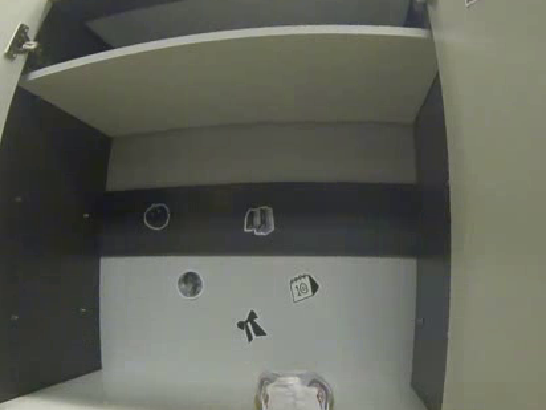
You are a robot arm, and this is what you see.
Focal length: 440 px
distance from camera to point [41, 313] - 46.5 centimetres
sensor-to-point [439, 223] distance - 44.2 centimetres
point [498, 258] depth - 21.7 centimetres
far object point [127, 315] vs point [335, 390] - point [127, 315]
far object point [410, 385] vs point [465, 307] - point [410, 385]
